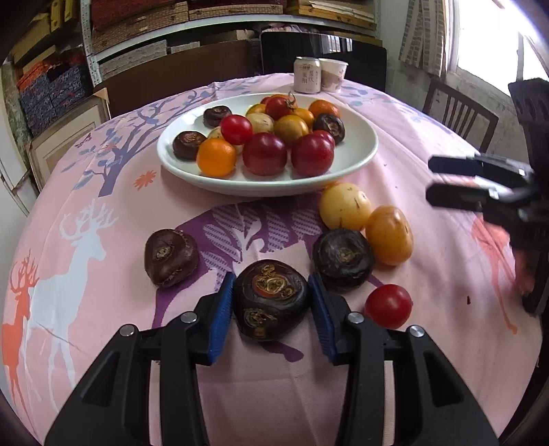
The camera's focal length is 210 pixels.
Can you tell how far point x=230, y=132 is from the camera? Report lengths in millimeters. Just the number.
175
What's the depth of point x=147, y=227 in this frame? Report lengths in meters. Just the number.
0.166
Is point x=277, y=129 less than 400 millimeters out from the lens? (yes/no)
yes
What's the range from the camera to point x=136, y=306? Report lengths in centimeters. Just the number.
12.0
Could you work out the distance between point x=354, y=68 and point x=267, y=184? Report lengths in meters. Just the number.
1.463
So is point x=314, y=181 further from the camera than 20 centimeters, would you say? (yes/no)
no
